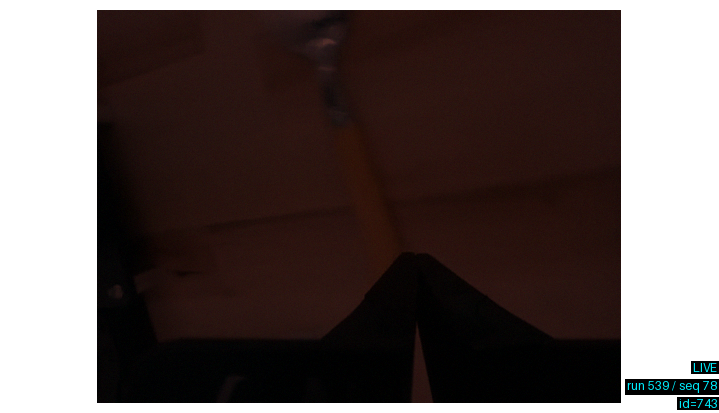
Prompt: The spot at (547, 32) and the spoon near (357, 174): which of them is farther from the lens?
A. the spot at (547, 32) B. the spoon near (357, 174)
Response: B

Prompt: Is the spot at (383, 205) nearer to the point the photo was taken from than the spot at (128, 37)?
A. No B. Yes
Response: B

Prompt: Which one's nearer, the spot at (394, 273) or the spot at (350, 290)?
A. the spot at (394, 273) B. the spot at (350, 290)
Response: A

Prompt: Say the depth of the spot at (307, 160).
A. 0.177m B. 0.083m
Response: A

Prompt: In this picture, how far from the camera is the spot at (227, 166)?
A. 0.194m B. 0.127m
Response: A

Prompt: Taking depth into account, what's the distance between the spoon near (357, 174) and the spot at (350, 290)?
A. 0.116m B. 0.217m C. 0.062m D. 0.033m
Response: C

